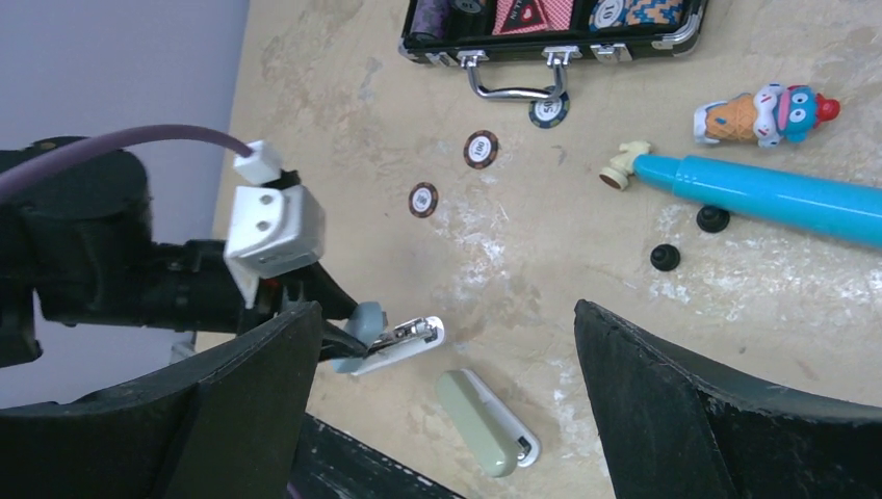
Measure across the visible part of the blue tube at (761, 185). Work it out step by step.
True span ~ 3.1 cm
Endpoints: (755, 216), (765, 168)
Apparent span = sqrt((765 - 755)**2 + (216 - 168)**2) = 49 px
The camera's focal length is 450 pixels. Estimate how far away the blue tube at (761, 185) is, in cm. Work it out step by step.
Depth = focal length * true span / apparent span = 450 * 3.1 / 49 = 28.5 cm
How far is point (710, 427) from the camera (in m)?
0.071
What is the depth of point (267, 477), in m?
0.105
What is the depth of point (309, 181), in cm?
62.9
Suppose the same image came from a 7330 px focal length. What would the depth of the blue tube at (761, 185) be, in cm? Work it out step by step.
Depth = focal length * true span / apparent span = 7330 * 3.1 / 49 = 463.7 cm
